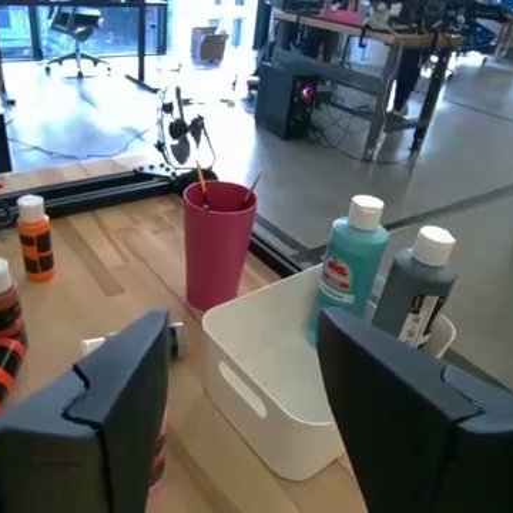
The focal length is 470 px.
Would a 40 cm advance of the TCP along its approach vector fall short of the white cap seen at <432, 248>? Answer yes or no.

no

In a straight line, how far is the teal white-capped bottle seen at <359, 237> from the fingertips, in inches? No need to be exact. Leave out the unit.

13

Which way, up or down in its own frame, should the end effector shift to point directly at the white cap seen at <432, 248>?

down

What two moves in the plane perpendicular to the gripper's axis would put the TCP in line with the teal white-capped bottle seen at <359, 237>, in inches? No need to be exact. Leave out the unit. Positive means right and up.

[5, -3]

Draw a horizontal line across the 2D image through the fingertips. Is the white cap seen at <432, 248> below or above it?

above

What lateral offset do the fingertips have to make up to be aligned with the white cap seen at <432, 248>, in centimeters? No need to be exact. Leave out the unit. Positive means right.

16

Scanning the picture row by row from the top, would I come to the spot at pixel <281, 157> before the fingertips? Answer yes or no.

yes

